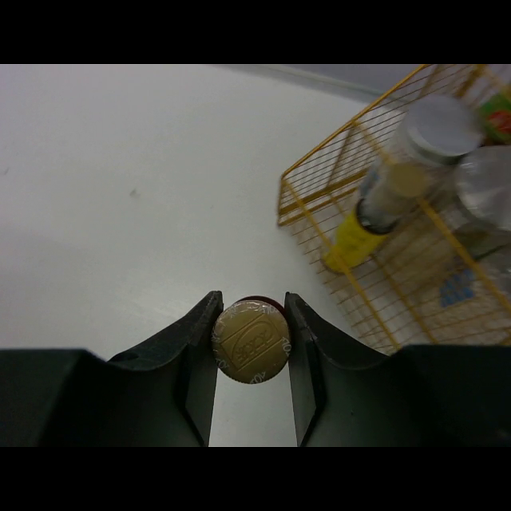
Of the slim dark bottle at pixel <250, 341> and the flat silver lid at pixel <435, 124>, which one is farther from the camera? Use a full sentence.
Measured from the camera, the farther of the flat silver lid at pixel <435, 124> and the slim dark bottle at pixel <250, 341> is the flat silver lid.
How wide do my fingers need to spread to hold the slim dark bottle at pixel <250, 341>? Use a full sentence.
The width across the slim dark bottle at pixel <250, 341> works out to 2.8 cm.
